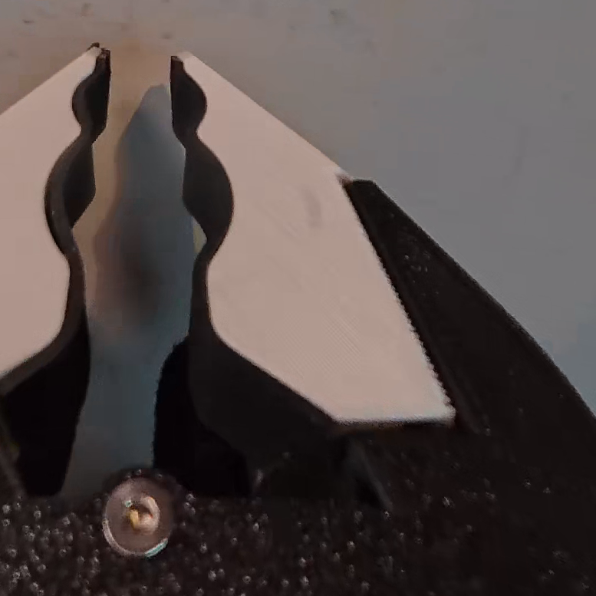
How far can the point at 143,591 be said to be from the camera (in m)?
0.05

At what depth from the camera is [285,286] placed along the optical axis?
83mm

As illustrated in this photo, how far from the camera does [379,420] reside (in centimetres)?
7.3

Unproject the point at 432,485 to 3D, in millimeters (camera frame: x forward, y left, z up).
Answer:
(70, -11, -16)

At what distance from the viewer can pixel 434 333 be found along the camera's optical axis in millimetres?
82

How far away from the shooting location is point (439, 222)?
184 millimetres

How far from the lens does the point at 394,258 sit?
0.09m

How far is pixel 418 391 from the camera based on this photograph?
7.7cm

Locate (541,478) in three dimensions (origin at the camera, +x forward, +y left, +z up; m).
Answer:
(0.073, -0.022, -0.015)

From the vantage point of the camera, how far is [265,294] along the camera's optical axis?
81 mm

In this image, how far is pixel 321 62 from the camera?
171mm

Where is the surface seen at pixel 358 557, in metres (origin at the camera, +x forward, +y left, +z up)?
(0.060, -0.004, -0.019)
